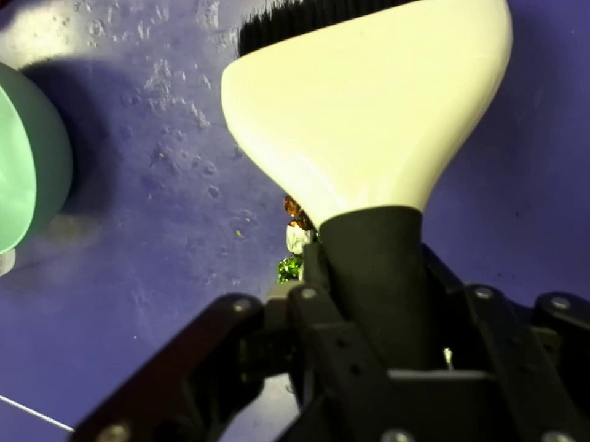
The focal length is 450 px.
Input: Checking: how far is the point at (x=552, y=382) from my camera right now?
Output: I'd say 0.085 metres.
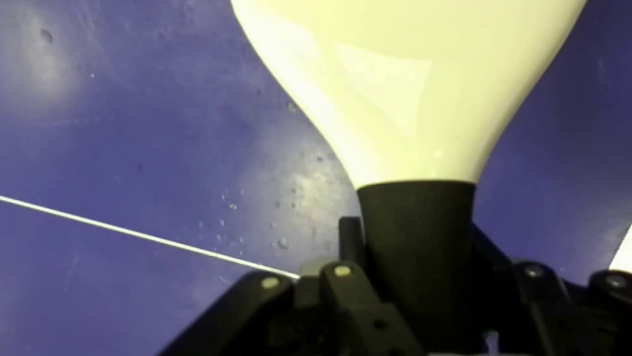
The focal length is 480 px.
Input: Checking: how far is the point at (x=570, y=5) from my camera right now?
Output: I'd say 0.131 metres.
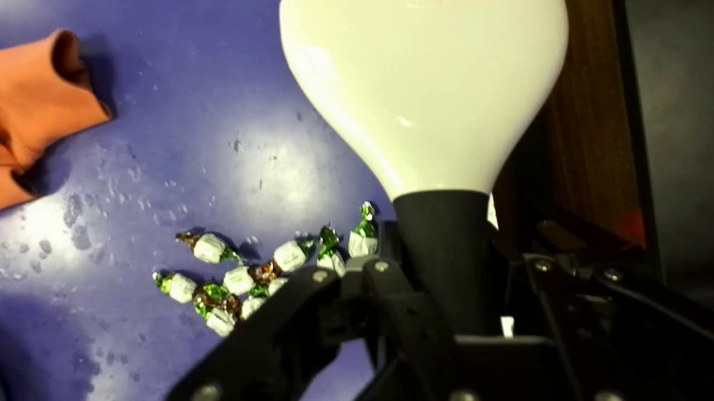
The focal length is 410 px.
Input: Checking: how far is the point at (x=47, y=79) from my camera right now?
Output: I'd say 0.294 metres.
